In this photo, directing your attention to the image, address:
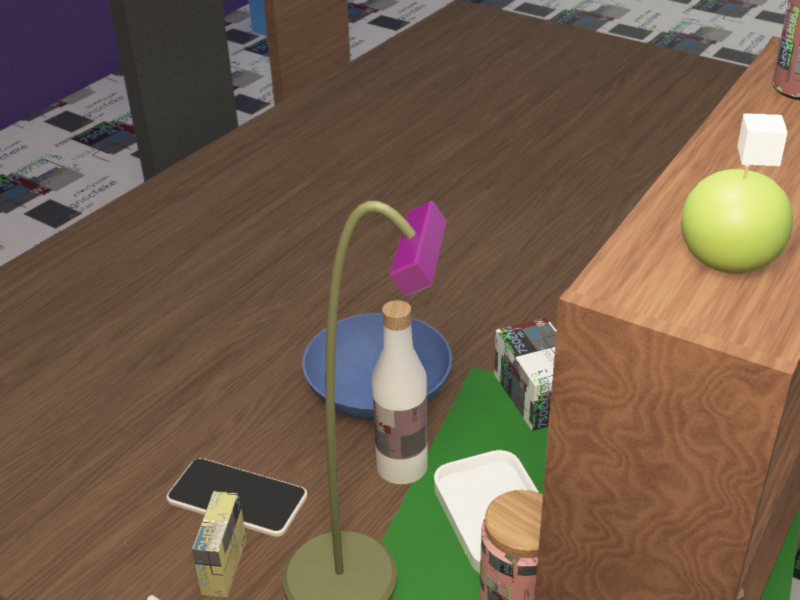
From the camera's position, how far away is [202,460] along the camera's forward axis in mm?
1245

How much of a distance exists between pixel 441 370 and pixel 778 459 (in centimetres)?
50.6

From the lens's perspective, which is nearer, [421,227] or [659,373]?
[659,373]

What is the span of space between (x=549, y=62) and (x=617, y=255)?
1.449m

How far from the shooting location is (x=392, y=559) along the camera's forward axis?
1111 millimetres

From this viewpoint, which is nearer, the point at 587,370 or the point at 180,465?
the point at 587,370

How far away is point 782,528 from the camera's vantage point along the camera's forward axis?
1.135 meters

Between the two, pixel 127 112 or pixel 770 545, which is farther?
pixel 127 112

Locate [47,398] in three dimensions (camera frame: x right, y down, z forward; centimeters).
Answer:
(-45.1, 12.6, 135.2)

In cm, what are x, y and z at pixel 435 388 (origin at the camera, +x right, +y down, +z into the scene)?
(4.2, 10.6, 126.4)

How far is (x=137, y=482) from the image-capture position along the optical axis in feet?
4.038

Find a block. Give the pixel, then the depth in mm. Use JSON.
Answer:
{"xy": [762, 139], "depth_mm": 836}

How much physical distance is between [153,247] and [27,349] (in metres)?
0.273

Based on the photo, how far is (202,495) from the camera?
1.201 metres

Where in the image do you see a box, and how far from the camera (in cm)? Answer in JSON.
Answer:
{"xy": [219, 544], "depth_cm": 106.0}

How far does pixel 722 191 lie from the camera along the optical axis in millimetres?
698

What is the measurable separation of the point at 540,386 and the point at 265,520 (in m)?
0.352

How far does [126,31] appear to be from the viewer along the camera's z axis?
1.921 metres

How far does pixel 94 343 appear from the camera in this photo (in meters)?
1.440
